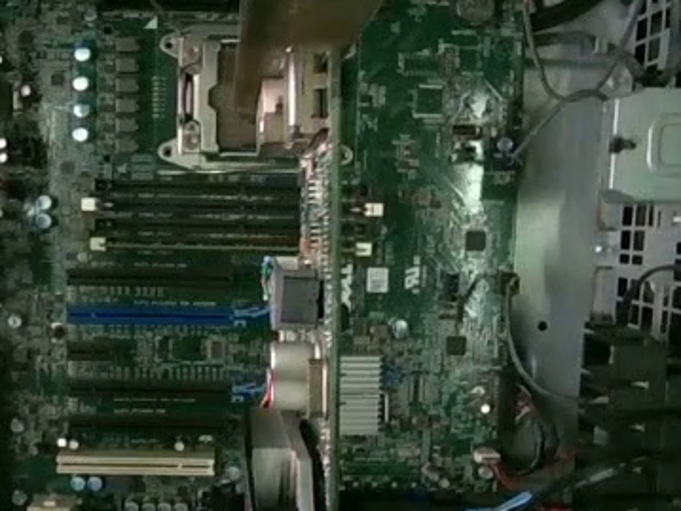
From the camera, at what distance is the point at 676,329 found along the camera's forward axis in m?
0.387

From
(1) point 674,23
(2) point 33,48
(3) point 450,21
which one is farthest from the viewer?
(3) point 450,21

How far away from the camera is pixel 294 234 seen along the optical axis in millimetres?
406

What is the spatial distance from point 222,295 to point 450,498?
0.569 ft

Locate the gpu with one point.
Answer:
[315,409]

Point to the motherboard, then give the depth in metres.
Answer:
(431, 217), 0.417 metres

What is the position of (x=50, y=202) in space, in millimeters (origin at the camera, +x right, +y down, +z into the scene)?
(-152, -28, 379)

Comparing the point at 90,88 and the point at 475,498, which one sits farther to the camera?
the point at 475,498

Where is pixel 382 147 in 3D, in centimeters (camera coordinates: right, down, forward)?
(2.1, -5.7, 41.1)

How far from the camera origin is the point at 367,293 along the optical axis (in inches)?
16.30

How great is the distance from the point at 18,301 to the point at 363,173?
7.84 inches

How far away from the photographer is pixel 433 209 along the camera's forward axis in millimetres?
417

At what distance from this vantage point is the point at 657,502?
1.187 ft

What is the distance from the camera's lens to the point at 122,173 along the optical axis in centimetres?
39.0

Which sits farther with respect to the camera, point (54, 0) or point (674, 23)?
point (54, 0)

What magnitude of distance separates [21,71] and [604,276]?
0.341 metres

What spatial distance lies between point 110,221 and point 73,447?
0.125 m

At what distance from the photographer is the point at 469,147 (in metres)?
0.412

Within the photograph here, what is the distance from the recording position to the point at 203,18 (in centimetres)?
39.2
